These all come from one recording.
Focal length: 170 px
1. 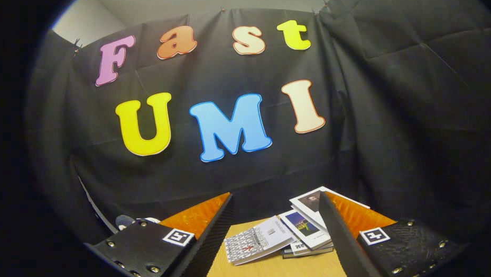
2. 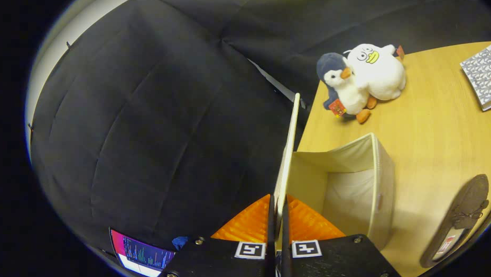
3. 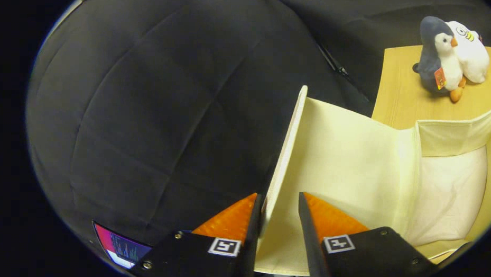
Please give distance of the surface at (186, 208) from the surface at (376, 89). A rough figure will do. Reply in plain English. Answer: Best guess: 1.18 metres.
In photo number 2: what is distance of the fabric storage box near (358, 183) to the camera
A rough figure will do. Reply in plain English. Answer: Somewhere near 0.35 metres.
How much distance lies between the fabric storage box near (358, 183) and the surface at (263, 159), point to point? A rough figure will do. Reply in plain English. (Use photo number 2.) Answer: It's about 0.66 metres.
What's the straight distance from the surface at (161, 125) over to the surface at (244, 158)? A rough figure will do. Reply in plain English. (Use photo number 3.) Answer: Estimated: 0.33 metres.
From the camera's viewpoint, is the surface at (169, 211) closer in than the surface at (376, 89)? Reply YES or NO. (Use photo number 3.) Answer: YES
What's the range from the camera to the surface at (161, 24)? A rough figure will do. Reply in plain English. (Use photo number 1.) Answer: Looks like 0.73 metres.
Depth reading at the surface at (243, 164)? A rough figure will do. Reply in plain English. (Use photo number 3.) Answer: I'd estimate 0.66 metres.
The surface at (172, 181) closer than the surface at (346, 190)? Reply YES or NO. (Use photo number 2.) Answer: NO
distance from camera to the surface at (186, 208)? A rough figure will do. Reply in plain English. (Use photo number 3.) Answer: I'd estimate 0.59 metres.
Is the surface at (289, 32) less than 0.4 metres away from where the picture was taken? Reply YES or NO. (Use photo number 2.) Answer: NO
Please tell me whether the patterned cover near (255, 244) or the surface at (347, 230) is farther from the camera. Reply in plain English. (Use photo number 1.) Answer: The patterned cover near (255, 244) is more distant.
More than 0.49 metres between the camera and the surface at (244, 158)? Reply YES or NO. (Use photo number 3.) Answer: YES
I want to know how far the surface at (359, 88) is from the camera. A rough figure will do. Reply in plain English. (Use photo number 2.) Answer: I'd say 0.37 metres.
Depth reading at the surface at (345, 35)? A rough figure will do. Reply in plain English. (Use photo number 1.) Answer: 0.58 metres.
